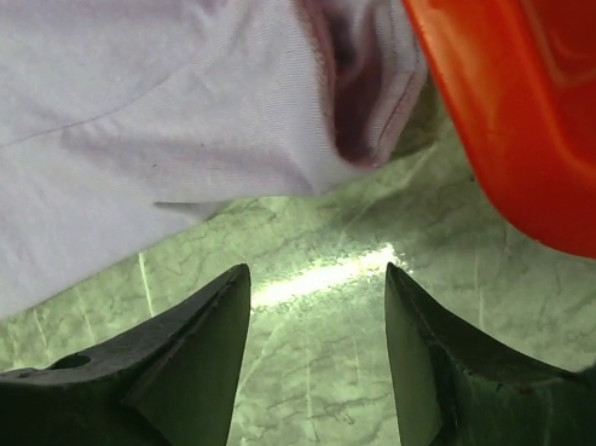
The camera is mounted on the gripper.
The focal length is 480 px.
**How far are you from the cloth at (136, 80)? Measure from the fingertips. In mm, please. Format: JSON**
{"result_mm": 96}

